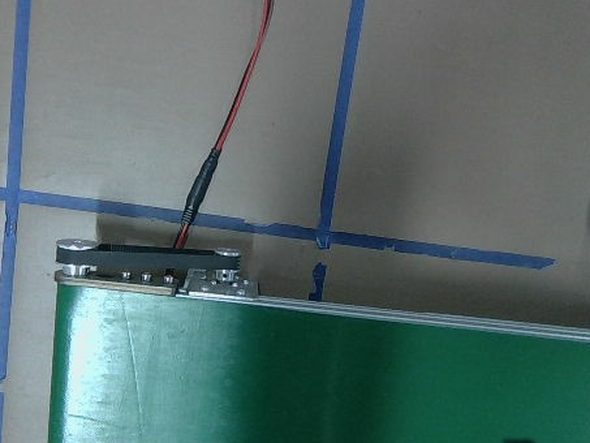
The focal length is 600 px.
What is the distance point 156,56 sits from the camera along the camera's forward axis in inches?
17.50

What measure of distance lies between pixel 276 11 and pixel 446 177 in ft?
0.587

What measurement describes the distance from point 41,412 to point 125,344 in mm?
137

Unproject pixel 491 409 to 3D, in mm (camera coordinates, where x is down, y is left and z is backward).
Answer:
(131, -136, -423)

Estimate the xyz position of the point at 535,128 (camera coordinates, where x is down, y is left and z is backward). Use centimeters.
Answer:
(-7.1, -18.4, -47.4)

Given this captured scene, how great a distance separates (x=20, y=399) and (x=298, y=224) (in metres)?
0.264

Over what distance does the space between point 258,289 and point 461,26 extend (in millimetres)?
250

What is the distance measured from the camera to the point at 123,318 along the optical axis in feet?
1.301

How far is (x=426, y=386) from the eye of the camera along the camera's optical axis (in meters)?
0.417

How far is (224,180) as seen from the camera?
0.460 metres

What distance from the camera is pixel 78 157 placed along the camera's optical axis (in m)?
0.450

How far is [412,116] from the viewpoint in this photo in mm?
465

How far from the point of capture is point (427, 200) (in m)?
0.475

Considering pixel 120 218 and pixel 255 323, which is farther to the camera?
pixel 120 218

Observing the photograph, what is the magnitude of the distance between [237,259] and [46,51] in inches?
8.17

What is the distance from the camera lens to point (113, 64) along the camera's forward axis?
1.452ft

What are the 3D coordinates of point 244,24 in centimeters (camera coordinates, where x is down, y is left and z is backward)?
(-14.5, 3.7, -44.6)

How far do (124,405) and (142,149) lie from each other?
0.613ft

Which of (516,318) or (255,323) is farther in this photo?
(516,318)

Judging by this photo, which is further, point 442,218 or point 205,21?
point 442,218

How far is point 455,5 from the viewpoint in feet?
1.498

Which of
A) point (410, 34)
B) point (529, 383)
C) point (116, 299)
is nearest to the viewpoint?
point (116, 299)

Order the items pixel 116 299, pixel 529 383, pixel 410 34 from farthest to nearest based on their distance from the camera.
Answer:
1. pixel 410 34
2. pixel 529 383
3. pixel 116 299
